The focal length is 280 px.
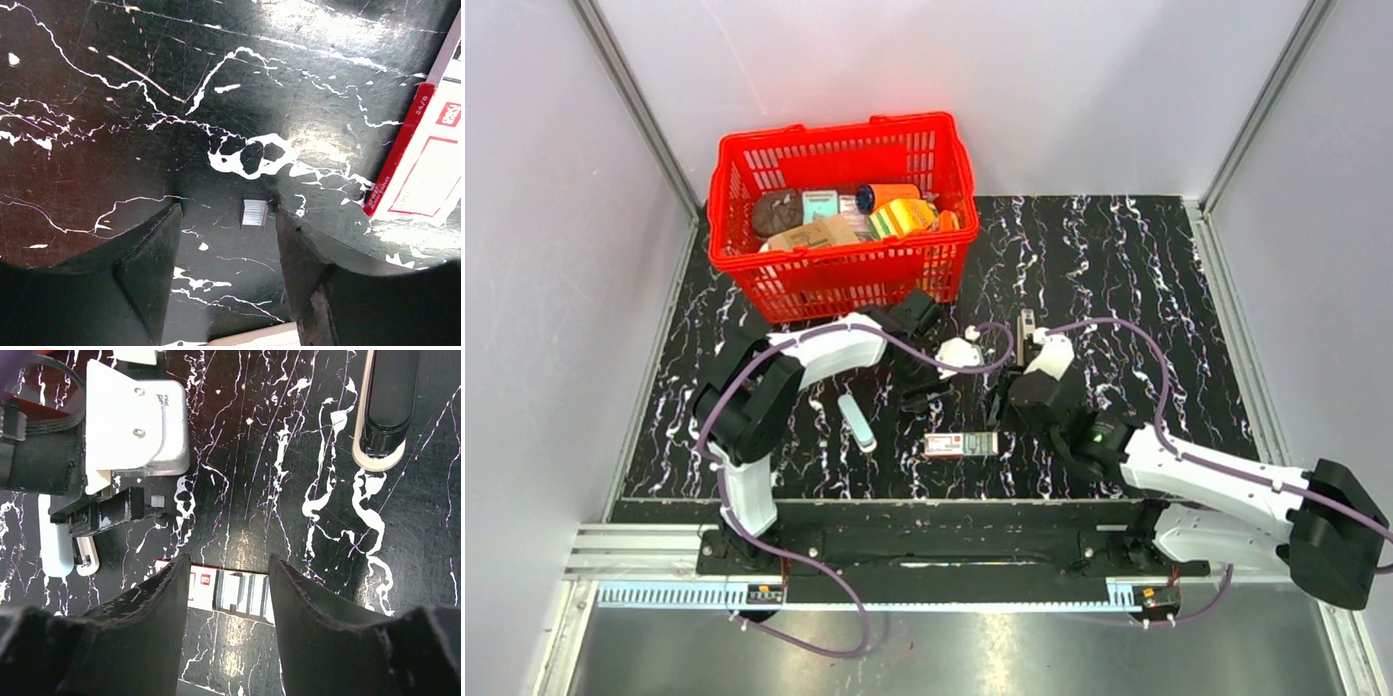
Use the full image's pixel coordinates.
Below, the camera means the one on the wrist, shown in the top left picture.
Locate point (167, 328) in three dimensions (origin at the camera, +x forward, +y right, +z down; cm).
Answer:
(19.9, -4.6, 10.9)

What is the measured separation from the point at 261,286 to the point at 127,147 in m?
0.119

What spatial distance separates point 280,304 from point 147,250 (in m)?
0.131

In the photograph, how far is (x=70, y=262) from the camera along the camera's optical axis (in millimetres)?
74

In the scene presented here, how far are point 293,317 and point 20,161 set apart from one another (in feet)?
0.479

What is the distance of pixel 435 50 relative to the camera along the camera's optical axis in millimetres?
117

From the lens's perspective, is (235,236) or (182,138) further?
(235,236)

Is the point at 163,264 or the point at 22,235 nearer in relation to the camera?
the point at 163,264

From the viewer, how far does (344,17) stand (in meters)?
0.111

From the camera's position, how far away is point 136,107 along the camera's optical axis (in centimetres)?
12.5

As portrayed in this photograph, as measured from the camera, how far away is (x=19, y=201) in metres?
0.147

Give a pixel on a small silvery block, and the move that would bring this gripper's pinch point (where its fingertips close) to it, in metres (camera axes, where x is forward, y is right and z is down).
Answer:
(254, 214), offset (0.005, 0.015, 0.002)

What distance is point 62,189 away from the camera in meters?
0.144

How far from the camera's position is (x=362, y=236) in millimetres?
163

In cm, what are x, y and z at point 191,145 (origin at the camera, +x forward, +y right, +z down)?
(13.5, -1.9, -1.4)

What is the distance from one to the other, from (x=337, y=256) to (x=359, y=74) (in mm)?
82

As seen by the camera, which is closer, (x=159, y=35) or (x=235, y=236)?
(x=159, y=35)

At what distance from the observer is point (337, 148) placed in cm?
13.7
